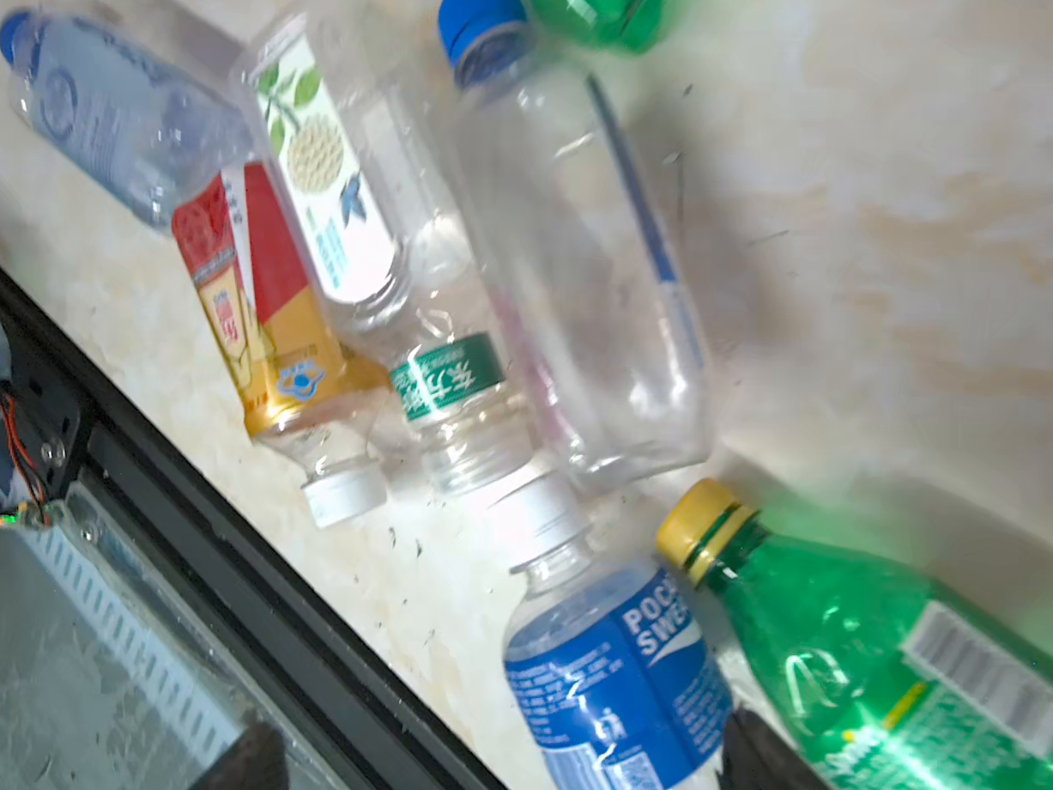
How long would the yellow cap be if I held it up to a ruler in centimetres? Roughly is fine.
3cm
